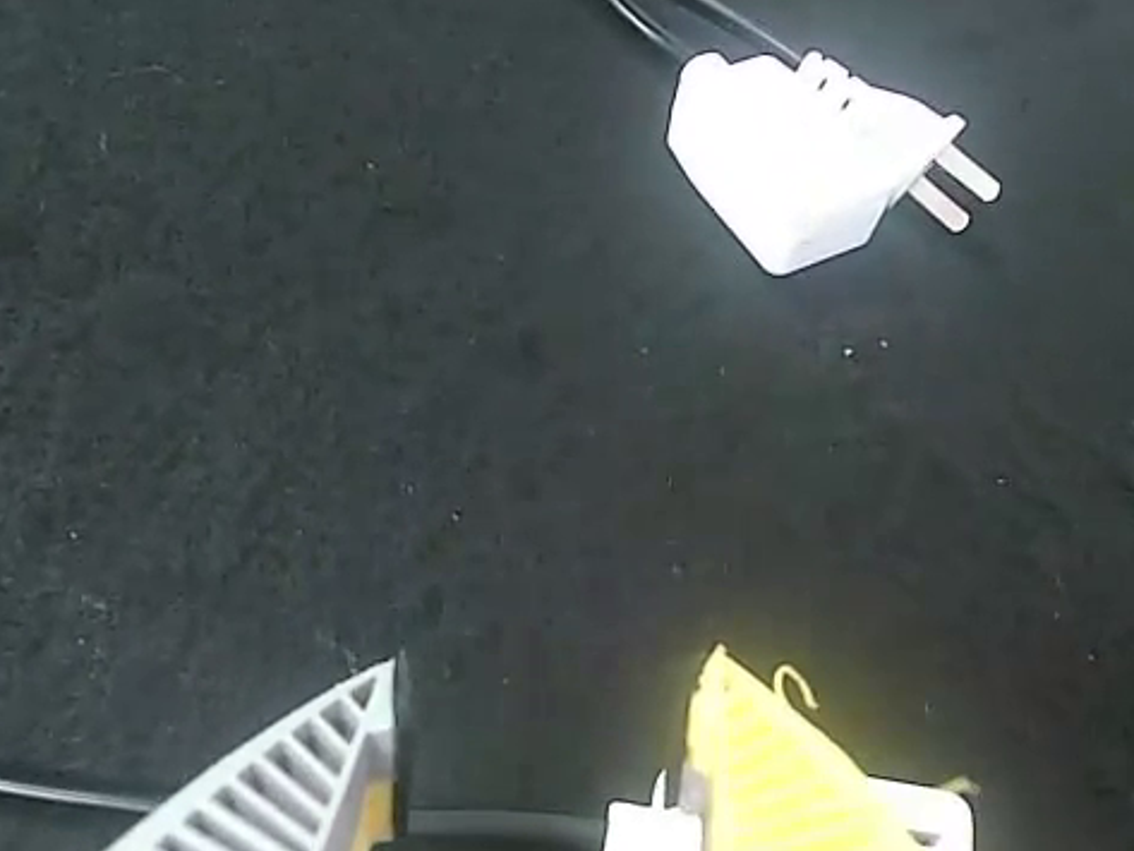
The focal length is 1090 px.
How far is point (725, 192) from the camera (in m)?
0.244
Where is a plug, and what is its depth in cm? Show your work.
Position in the image: (799, 157)
Edge pixels: (688, 177), (942, 115)
Apparent size = sqrt((942 - 688)^2 + (177 - 115)^2) = 261 px
Physical size ≈ 5.6 cm
Depth = focal length * physical size / apparent size = 1090 * 5.6 / 261 = 23.4 cm
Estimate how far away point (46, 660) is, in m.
0.186
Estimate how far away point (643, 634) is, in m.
0.201
